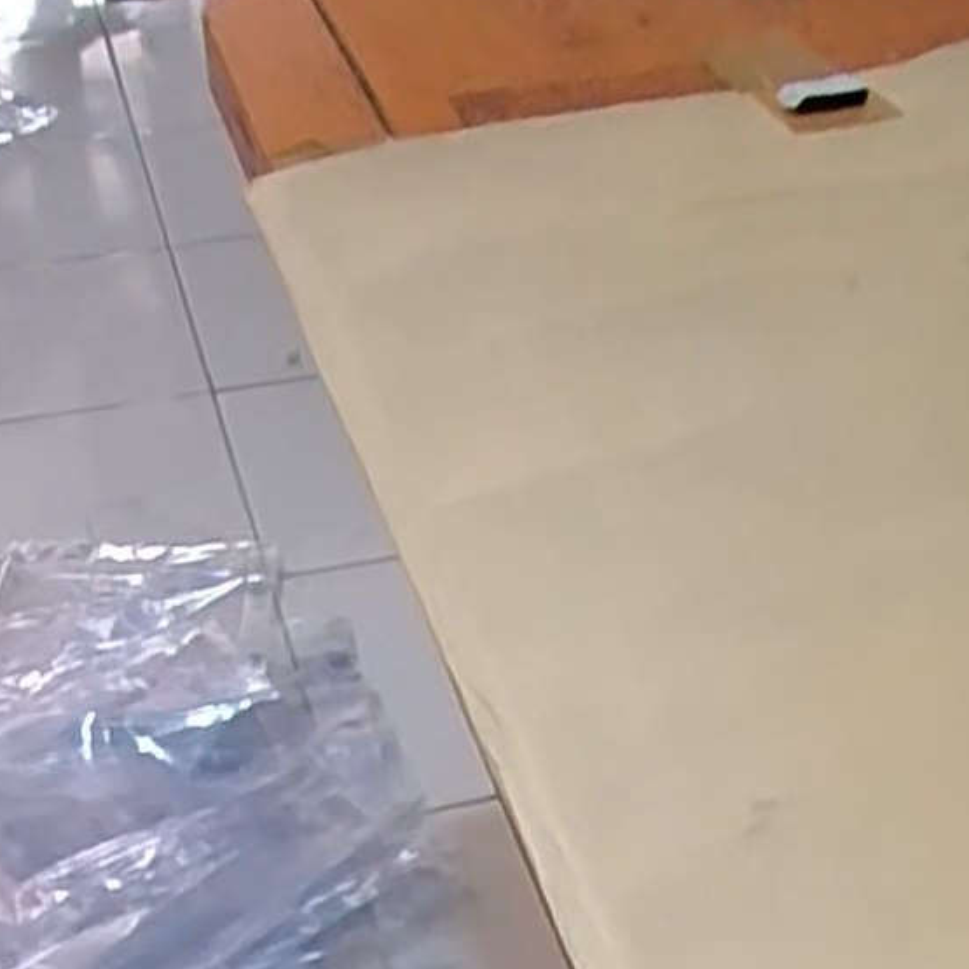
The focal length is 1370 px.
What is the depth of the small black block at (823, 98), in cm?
55.1
